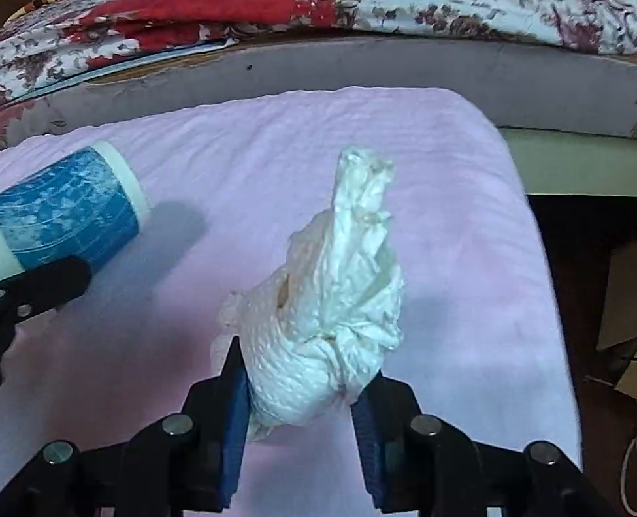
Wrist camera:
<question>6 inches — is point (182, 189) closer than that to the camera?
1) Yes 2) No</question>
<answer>2</answer>
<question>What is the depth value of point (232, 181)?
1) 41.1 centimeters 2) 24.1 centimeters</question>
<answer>2</answer>
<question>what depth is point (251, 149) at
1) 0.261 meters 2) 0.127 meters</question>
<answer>1</answer>
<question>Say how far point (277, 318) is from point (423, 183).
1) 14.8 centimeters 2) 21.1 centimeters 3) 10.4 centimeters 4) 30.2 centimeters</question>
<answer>1</answer>
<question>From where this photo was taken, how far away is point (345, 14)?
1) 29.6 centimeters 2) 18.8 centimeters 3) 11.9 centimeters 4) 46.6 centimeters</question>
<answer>1</answer>
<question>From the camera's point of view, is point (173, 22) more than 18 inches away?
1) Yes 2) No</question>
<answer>2</answer>
